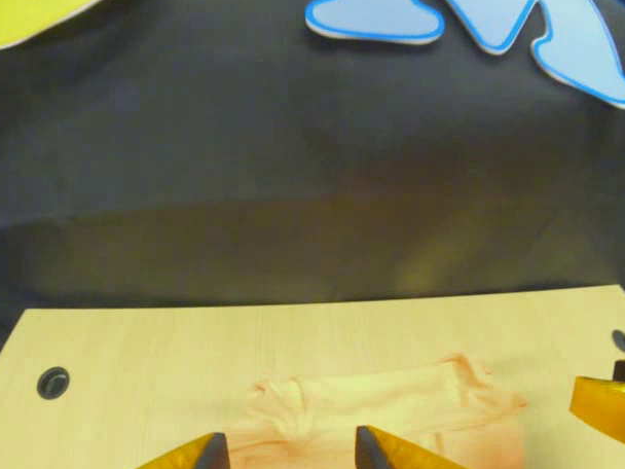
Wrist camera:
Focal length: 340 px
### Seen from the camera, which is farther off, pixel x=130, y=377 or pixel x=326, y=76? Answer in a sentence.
Pixel x=130, y=377 is further.

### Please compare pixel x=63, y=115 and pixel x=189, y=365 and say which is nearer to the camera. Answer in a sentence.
That would be pixel x=63, y=115.

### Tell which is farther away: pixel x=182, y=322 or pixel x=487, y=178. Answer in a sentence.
The more distant is pixel x=182, y=322.

